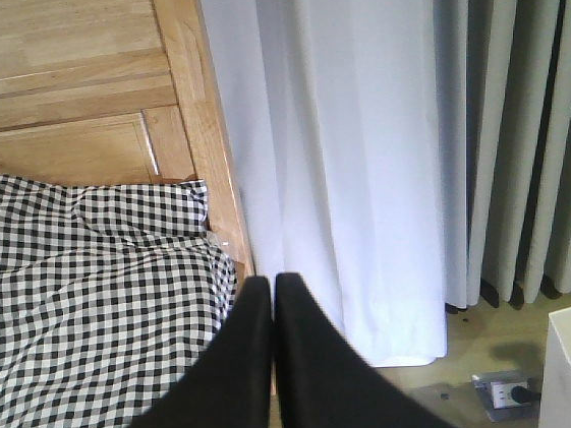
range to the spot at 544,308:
1366 mm
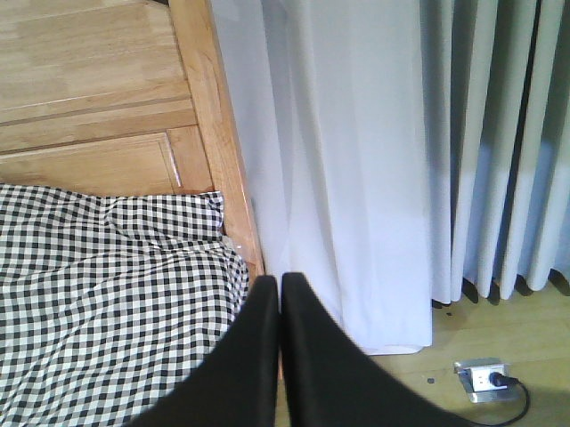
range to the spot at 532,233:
1248 mm
